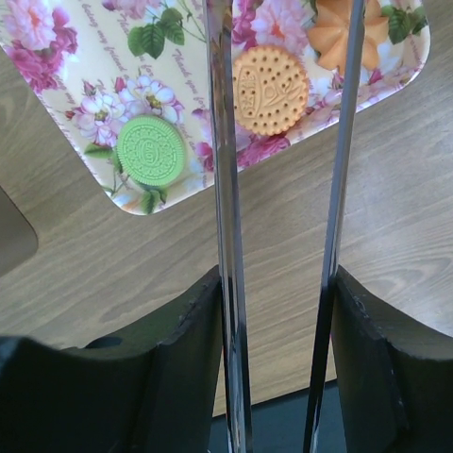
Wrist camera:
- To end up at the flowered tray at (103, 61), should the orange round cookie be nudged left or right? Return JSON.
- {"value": "left"}
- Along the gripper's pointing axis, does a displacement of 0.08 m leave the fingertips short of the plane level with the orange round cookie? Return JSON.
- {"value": true}
